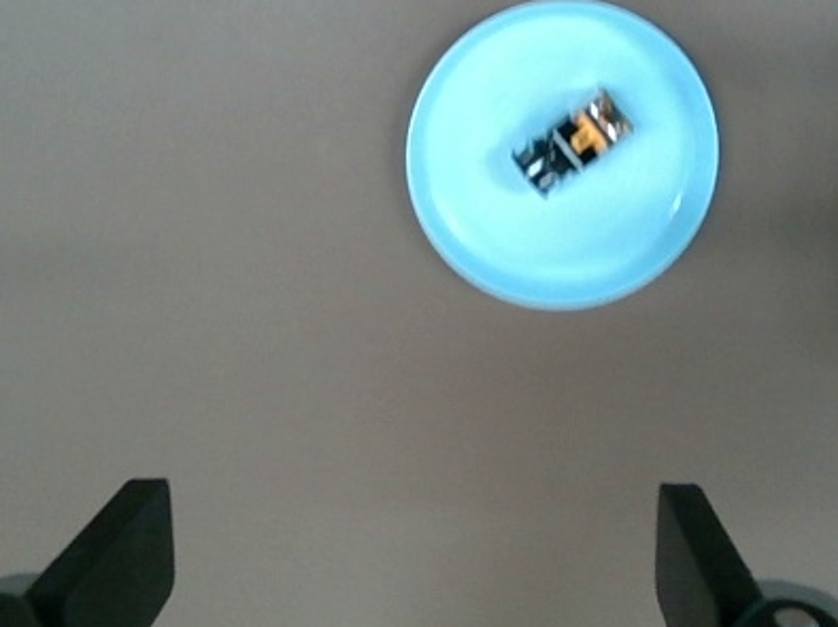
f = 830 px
Question: In the camera image, which side of the orange switch near (573, 143), right or left, is the one farther from the gripper?
Answer: Right.

Question: If the photo were flipped horizontally, which side would the orange switch near (573, 143) be on, right or left?
Answer: Left.

